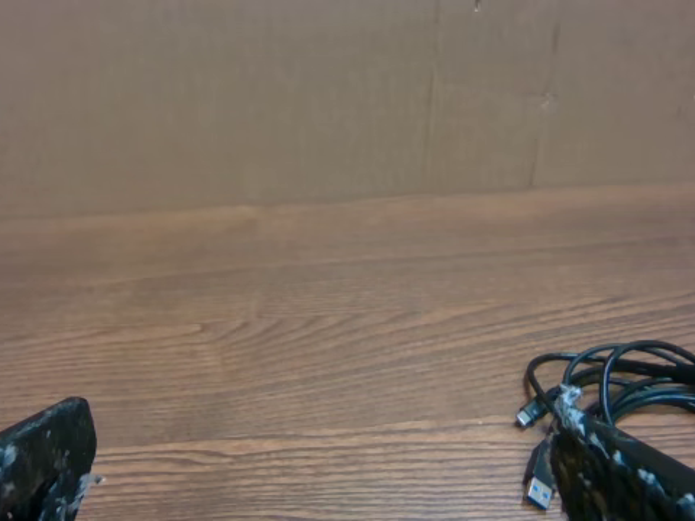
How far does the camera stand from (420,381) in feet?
1.096

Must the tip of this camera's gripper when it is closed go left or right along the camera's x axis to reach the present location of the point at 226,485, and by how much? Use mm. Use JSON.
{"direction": "left", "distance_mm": 65}

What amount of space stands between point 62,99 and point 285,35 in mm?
267

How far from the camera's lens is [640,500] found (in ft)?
0.235

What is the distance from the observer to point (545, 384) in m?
0.330

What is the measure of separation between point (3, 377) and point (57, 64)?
355mm

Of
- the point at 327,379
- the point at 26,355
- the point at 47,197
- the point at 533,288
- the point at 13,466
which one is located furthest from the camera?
the point at 47,197

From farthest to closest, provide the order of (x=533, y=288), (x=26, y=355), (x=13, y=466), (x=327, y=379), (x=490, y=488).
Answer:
(x=533, y=288) > (x=26, y=355) > (x=327, y=379) > (x=490, y=488) > (x=13, y=466)

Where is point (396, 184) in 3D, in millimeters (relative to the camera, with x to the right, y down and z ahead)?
(63, -100, 623)

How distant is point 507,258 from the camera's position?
47.7 centimetres

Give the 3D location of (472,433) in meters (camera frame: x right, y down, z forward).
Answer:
(0.078, 0.108, 0.294)

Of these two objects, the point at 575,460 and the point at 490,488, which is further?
the point at 490,488

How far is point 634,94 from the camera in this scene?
0.596 meters

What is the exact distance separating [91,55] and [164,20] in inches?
3.60

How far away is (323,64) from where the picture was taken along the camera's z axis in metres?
0.540

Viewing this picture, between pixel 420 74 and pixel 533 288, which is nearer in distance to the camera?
pixel 533 288

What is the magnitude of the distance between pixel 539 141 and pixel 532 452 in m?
0.448

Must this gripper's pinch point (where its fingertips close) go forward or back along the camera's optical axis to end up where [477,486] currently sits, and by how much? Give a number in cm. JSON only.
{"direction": "forward", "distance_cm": 16.8}

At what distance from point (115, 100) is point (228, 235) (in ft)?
0.674

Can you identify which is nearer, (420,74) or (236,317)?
(236,317)

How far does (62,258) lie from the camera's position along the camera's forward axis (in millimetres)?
497

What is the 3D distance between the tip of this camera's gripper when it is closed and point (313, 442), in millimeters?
211

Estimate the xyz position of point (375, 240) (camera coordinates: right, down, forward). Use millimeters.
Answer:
(30, -21, 517)

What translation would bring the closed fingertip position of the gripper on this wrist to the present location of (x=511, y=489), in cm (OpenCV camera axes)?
(9.5, 9.3, 16.7)

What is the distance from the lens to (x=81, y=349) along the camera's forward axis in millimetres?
369

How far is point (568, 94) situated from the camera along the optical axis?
0.588 meters

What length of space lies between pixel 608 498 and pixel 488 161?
583mm
